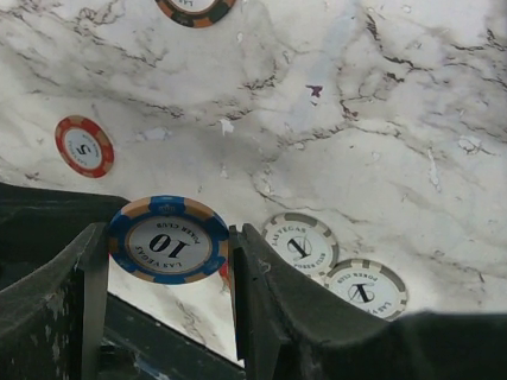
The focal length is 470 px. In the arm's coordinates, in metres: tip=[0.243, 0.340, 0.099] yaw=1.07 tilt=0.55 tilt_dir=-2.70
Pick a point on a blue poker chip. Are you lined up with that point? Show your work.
Blue poker chip: pixel (165, 239)
Where the gripper would land: (178, 233)
Offset right in the image ≈ -0.003 m
Offset up in the image ≈ -0.001 m
Image right, in the arm's axes = (cos(yaw), sin(yaw)) = (cos(1.07), sin(1.07)) = (0.480, 0.877)
Image up, in the arm's axes = (-sin(yaw), cos(yaw)) = (-0.877, 0.480)
Move = offset right × image right + offset up × image up = -0.003 × (0.480, 0.877) + (-0.001) × (-0.877, 0.480) = (-0.001, -0.003) m
New position = tip + move = (0.243, 0.340) + (-0.001, -0.003) = (0.242, 0.337) m
Distance to move = √((-0.001)² + (-0.003)²) = 0.003 m
Lined up (within 0.02 m)? 0.003 < 0.02, so yes
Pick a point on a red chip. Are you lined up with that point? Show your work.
Red chip: pixel (83, 145)
Where the gripper would land: (178, 233)
Offset right in the image ≈ -0.107 m
Offset up in the image ≈ -0.032 m, after correcting for the viewing angle (in raw pixels, the point is above the landing spot)
Image right, in the arm's axes = (cos(yaw), sin(yaw)) = (cos(1.07), sin(1.07)) = (0.480, 0.877)
Image up, in the arm's axes = (-sin(yaw), cos(yaw)) = (-0.877, 0.480)
Move = offset right × image right + offset up × image up = -0.107 × (0.480, 0.877) + (-0.032) × (-0.877, 0.480) = (-0.023, -0.109) m
New position = tip + move = (0.243, 0.340) + (-0.023, -0.109) = (0.220, 0.231) m
Distance to move = √((-0.023)² + (-0.109)²) = 0.111 m
Lined up (within 0.02 m)? 0.111 ≥ 0.02, so no
